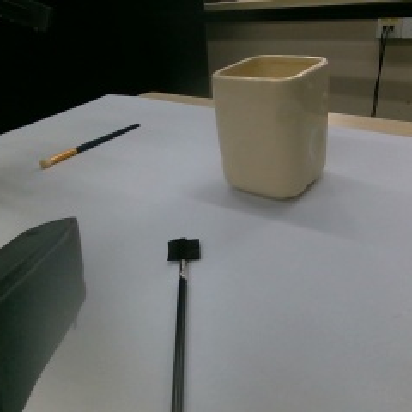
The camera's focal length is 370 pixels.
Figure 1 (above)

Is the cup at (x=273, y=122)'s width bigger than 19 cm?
No.
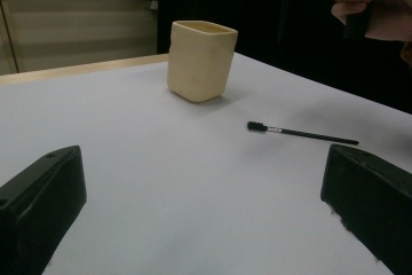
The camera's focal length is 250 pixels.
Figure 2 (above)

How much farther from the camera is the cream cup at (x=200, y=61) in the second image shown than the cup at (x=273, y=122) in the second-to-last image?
6.4 cm.
